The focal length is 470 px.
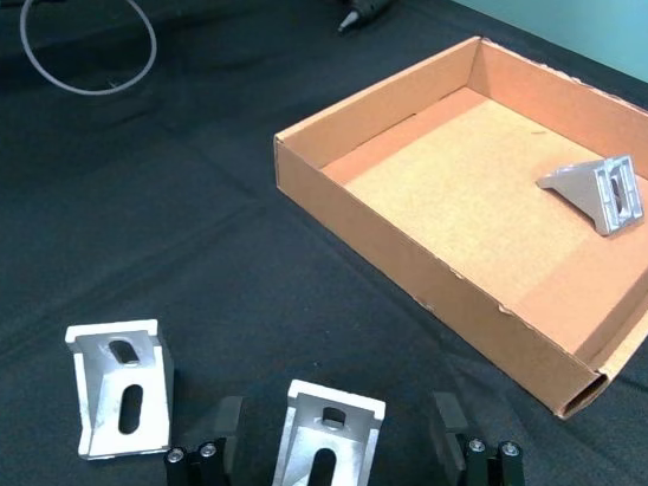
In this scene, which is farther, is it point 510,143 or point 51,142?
point 510,143

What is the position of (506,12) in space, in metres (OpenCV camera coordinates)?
(0.290, -0.367, 0.751)

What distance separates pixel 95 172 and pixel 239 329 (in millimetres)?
155

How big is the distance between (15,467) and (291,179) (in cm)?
19.4

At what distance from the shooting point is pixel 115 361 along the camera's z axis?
0.638 ft

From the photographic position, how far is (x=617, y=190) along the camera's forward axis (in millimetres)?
287

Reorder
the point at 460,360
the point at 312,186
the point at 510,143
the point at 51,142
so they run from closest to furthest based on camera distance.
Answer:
the point at 460,360, the point at 312,186, the point at 51,142, the point at 510,143

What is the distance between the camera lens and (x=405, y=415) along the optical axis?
0.679ft

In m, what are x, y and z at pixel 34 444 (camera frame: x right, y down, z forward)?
(-0.121, 0.084, 0.187)

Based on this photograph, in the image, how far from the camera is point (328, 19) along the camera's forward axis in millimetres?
459

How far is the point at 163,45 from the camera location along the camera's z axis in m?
0.407

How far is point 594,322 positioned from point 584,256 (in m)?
0.045

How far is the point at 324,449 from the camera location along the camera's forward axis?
0.190 metres

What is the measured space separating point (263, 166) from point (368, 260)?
4.02 inches

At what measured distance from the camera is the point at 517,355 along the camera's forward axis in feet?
0.686

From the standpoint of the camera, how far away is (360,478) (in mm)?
176

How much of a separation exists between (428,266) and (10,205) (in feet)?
0.813

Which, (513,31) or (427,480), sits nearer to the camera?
(427,480)

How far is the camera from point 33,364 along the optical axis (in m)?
0.210

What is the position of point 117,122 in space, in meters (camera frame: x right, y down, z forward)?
(-0.150, -0.088, 0.332)

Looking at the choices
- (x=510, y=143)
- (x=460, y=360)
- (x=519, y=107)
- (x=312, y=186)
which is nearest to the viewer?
(x=460, y=360)

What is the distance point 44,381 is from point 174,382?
0.195 feet

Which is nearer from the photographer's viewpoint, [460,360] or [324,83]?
[460,360]
